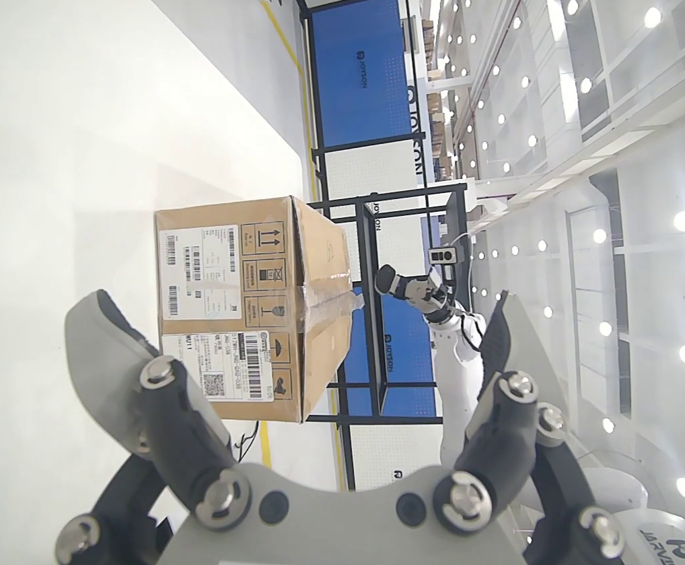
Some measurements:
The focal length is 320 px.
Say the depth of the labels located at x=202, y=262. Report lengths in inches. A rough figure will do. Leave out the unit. 14
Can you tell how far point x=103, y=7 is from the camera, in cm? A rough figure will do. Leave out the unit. 29
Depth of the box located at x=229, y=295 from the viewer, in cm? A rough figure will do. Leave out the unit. 34
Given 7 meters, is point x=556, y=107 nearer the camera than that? yes
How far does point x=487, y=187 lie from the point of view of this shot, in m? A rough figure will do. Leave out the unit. 4.64
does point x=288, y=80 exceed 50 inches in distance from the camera yes
